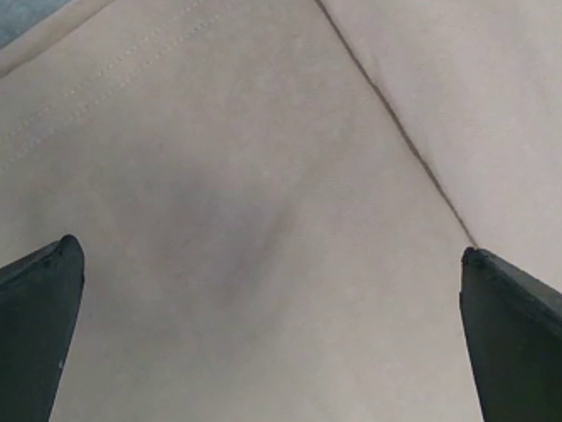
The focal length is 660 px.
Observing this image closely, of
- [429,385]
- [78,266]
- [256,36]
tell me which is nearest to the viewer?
[78,266]

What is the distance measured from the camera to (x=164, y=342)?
246mm

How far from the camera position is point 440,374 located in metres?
0.313

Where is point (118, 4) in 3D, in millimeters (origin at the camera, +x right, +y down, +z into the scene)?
(-50, -64, 200)

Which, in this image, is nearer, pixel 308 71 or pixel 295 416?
pixel 308 71

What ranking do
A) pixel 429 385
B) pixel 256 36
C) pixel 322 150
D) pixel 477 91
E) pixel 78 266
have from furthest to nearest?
pixel 429 385
pixel 477 91
pixel 322 150
pixel 256 36
pixel 78 266

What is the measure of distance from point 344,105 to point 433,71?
0.134 feet

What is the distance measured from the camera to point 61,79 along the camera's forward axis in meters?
0.201

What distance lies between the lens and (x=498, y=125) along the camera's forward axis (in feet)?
0.913

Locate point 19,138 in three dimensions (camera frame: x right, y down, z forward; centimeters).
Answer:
(-8.0, -2.2, 20.2)

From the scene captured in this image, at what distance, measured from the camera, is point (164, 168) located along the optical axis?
0.224 meters

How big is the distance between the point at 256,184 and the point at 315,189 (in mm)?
25

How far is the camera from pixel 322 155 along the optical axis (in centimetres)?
24.7

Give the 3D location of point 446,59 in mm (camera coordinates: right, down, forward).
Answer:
(65, -60, 256)

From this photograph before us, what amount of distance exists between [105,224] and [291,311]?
8.5 cm

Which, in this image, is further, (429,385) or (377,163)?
(429,385)

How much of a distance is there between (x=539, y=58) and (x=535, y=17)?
0.69 inches

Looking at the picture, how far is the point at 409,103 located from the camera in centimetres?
25.5

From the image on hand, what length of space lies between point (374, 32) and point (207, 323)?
12.5cm

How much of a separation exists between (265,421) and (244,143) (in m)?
0.120

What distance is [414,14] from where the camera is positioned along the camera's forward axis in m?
0.244

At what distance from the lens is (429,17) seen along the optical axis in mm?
247

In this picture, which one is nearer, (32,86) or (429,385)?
(32,86)
